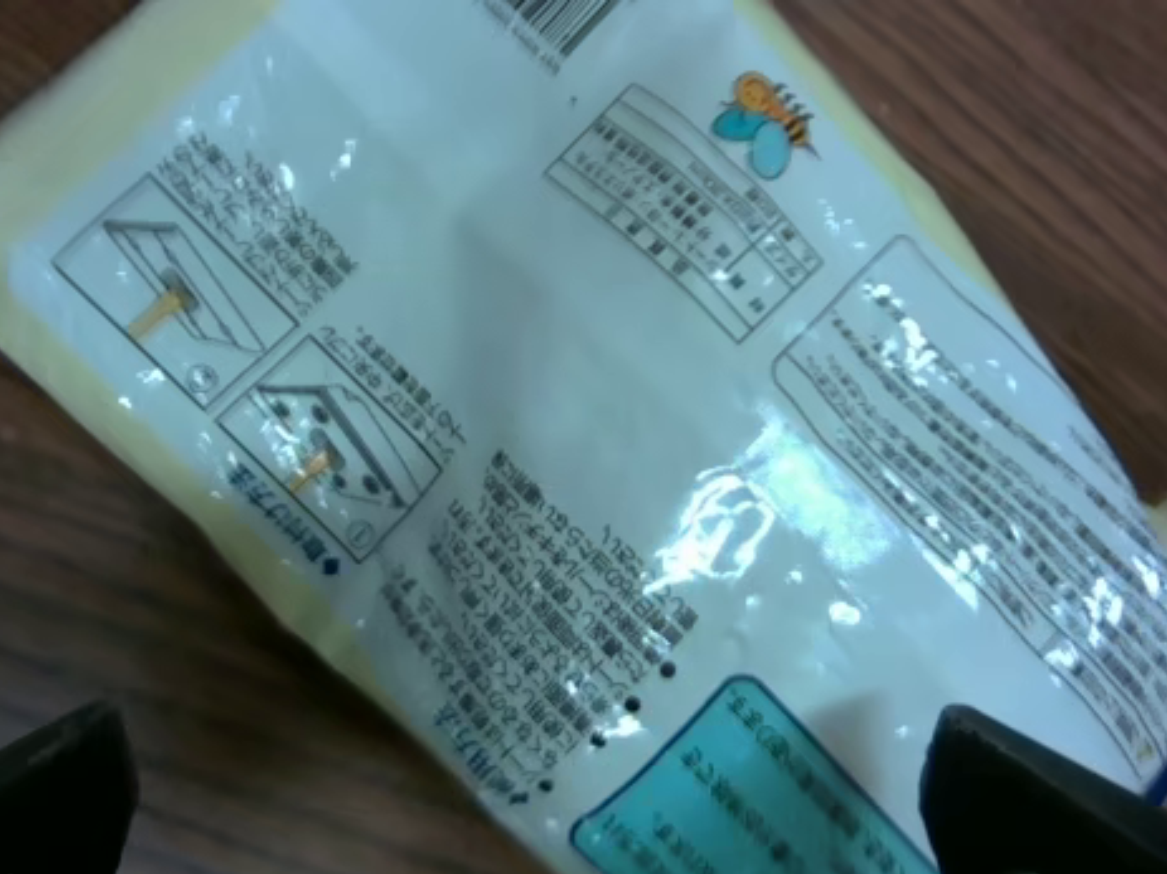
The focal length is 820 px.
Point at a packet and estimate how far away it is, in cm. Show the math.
Position in the image: (490, 280)
Endpoints: (354, 681), (863, 122)
Apparent span = sqrt((863 - 354)^2 + (681 - 122)^2) = 756 px
Physical span: about 11.8 cm
Depth = focal length * physical span / apparent span = 820 * 11.8 / 756 = 12.8 cm
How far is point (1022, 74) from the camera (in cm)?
19.6
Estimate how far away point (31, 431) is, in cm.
13.2
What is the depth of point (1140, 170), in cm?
20.2
